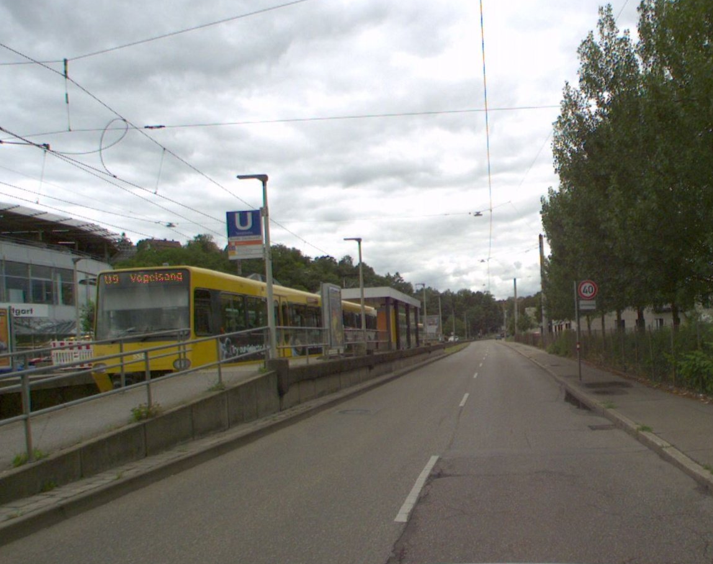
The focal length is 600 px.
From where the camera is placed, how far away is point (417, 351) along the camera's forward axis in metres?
33.3

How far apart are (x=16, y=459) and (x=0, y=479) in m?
0.83

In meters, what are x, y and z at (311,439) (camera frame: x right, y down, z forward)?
(-0.65, 2.53, 9.96)

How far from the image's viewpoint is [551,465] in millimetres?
6941

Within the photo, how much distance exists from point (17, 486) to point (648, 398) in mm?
11171

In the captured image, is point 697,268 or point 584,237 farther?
point 584,237

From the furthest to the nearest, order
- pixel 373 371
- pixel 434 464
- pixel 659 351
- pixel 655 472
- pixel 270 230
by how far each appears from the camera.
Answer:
1. pixel 373 371
2. pixel 659 351
3. pixel 270 230
4. pixel 434 464
5. pixel 655 472

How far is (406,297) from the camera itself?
101ft

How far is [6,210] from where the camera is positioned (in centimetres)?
5281

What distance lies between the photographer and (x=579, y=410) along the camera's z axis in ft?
39.1

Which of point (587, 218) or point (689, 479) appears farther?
point (587, 218)

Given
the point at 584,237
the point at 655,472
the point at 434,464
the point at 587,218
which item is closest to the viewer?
the point at 655,472

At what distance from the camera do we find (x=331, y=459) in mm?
8166

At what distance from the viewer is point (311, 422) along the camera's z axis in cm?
1196

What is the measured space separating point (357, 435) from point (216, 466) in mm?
2719

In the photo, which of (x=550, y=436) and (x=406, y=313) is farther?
(x=406, y=313)

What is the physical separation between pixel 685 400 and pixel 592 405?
202 cm

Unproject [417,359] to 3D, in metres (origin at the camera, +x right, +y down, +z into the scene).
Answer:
(3.66, 4.34, 34.17)

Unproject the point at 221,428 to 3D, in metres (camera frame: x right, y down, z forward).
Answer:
(-2.11, 2.40, 10.40)

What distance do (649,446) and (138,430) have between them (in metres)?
6.76

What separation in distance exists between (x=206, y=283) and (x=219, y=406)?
6.25 metres

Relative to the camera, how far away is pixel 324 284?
57.9 feet

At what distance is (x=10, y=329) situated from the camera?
837 inches
